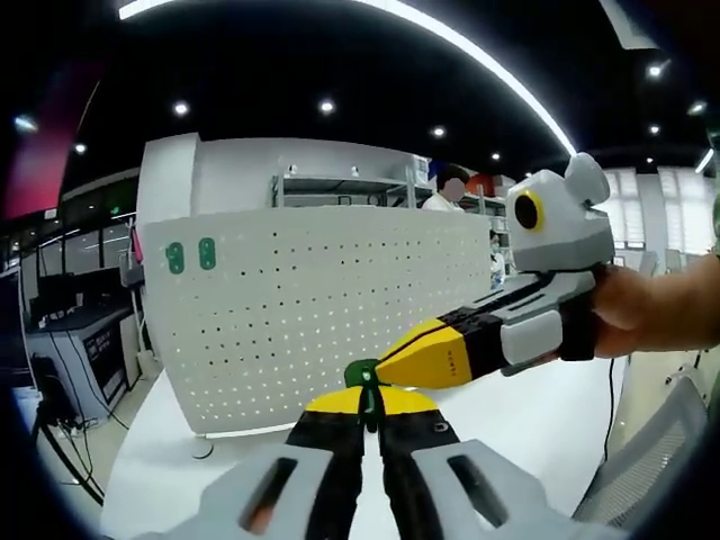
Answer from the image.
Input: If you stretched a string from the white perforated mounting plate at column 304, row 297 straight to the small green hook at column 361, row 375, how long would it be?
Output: 0.248 m.
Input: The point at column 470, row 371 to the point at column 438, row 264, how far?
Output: 0.386 m.
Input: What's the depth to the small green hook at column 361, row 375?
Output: 0.122 m.
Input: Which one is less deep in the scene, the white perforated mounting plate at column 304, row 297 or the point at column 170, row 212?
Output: The white perforated mounting plate at column 304, row 297.
